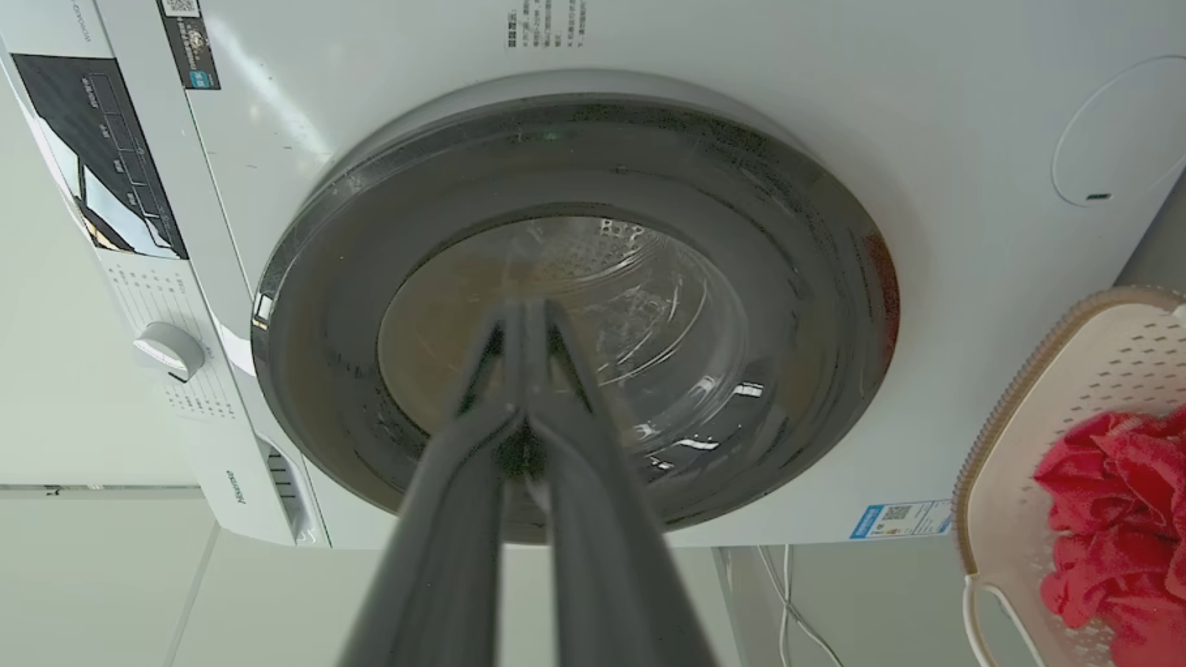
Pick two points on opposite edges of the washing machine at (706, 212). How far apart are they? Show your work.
True span ≈ 82.2 cm
Edge pixels: (70, 215), (1154, 211)
Apparent span = √((1154 − 70)² + (215 − 211)²) = 1084 px
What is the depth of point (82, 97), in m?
0.421
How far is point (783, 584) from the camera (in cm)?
129.8
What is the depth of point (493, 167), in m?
0.389
